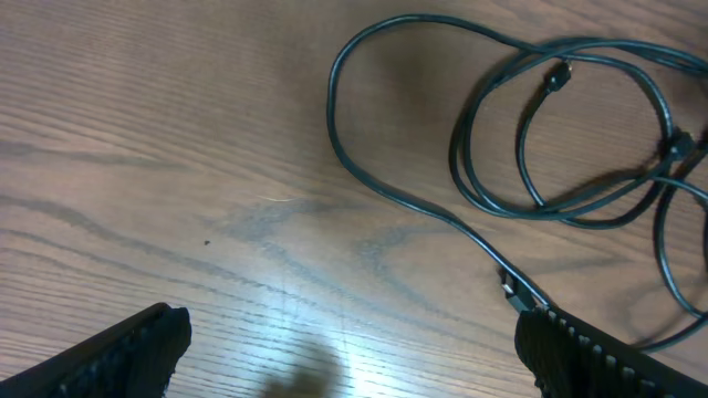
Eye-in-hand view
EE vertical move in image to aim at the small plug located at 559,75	up
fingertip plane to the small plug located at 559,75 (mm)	237
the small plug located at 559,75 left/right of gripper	right
